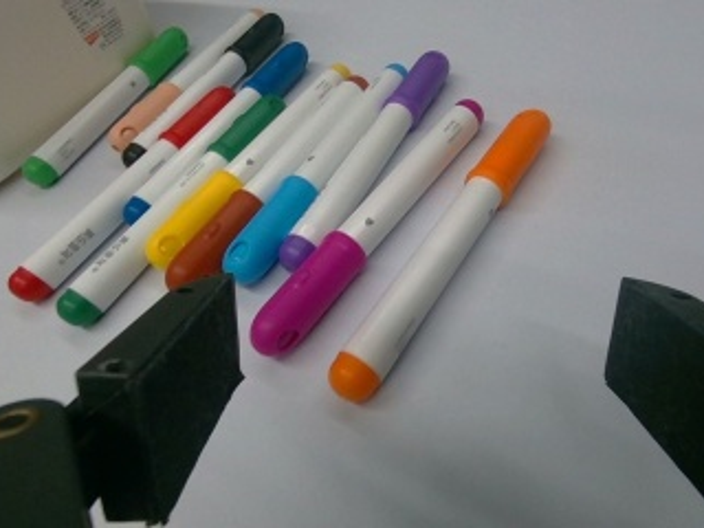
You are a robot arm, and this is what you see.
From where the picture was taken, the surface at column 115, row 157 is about 25.9cm away.
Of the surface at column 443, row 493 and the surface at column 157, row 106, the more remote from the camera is the surface at column 157, row 106.
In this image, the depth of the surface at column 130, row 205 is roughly 21.0cm.
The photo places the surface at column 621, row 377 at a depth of 9.1cm.
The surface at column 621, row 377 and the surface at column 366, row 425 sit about 7.4cm from each other.
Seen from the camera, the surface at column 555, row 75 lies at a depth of 22.5cm.
